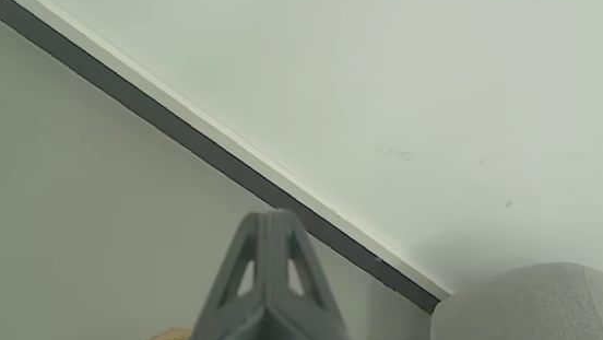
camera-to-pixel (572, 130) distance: 72 cm
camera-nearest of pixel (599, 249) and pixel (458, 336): pixel (458, 336)
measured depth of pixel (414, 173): 78 cm
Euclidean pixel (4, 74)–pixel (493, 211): 70 cm
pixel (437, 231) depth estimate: 84 cm
